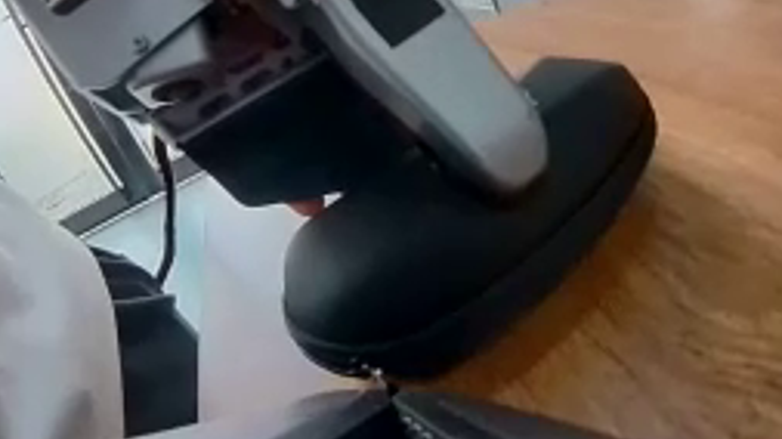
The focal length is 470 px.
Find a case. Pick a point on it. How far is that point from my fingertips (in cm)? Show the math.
Where the fingertips would meet: at (363, 383), depth ≈ 10.7 cm
Case: at (483, 211), depth ≈ 12.4 cm
Forward = object depth - fingertip depth = 12.4 - 10.7 = 1.7 cm
Right of the fingertips ≈ 3.1 cm
Down from the fingertips ≈ -4.0 cm
Total distance = sqrt(forward^2 + right^2 + down^2) = sqrt(1.7^2 + 3.1^2 + (-4.0)^2) = 5.3 cm
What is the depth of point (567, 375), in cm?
13.0
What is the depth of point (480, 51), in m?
0.126
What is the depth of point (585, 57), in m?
0.326
